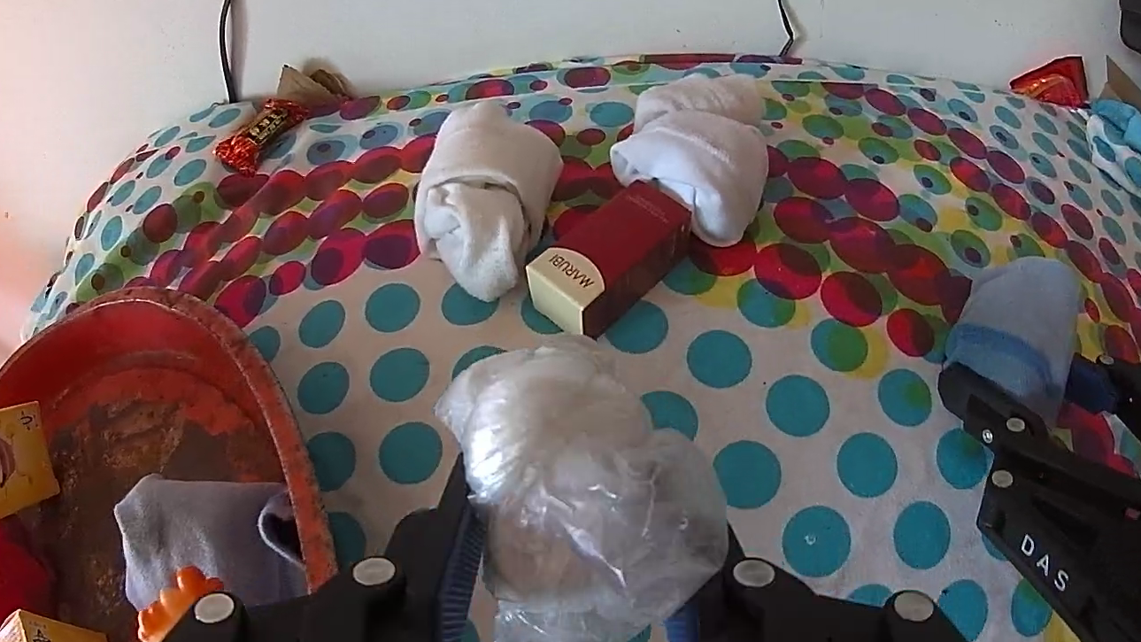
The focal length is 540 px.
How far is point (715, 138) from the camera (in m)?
0.191
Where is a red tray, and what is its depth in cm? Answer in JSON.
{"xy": [156, 367], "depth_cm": 21.5}
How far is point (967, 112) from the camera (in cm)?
26.4
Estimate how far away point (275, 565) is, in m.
0.136
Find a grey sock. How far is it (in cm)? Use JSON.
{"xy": [199, 529], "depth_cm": 13.6}
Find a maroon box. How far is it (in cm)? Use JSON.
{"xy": [616, 264], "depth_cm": 18.5}
